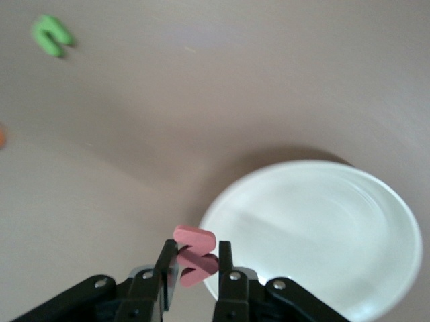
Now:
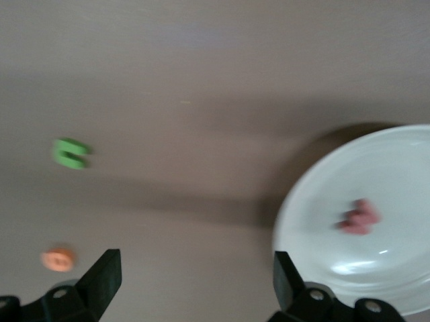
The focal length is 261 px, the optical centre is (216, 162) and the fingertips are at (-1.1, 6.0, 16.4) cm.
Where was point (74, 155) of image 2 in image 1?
[54, 40]
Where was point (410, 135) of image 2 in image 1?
[353, 179]
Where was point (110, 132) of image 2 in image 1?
[102, 36]
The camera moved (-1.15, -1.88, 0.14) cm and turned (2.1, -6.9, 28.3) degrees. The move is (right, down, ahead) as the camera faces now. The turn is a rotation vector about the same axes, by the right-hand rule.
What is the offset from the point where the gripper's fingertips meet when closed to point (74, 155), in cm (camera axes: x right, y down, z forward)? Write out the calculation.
In image 1: (54, 40)
Lens distortion: small
Without the rotation = (54, 40) rotated by (-2.1, 6.9, -28.3) degrees = (63, 135)
Disparity in y = 135 - 155 = -20 px
Pixels from centre = 135 - 162 = -27 px
Depth = (focal length * move down - pixels from centre * move ahead) / disparity = (261 * (-1.88) - (-27) * 0.14) / (-20) = (-490.68 - (-3.78)) / (-20) = -486.9 / (-20) = 24.3 cm
Right of the camera = (x - centre x) * depth / focal length = (74 - 216) * 24.3 / 261 = -13.2 cm
Down from the camera = (y - centre y) * depth / focal length = (155 - 162) * 24.3 / 261 = -0.7 cm
From the fingertips = (right, down, depth) - fingertips = (-13.2, -0.7, 24.3) - (-1.1, 6.0, 16.4) = (-12.1, -6.7, 7.9) cm
If I closed now, would that point be between the fingertips? no
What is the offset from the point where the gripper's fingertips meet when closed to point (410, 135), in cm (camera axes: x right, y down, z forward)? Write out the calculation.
In image 1: (353, 179)
Lens distortion: small
Without the rotation = (353, 179) rotated by (-2.1, 6.9, -28.3) degrees = (388, 110)
Disparity in y = 110 - 135 = -25 px
Pixels from centre = 110 - 162 = -52 px
Depth = (focal length * move down - pixels from centre * move ahead) / disparity = (261 * (-1.88) - (-52) * 0.14) / (-25) = (-490.68 - (-7.28)) / (-25) = -483.4 / (-25) = 19.3 cm
Right of the camera ≈ 14.5 cm
Down from the camera ≈ -2.0 cm
From the fingertips = (right, down, depth) - fingertips = (14.5, -2.0, 19.3) - (-1.1, 6.0, 16.4) = (15.6, -8.0, 2.9) cm
If I closed now, would that point be between the fingertips? no
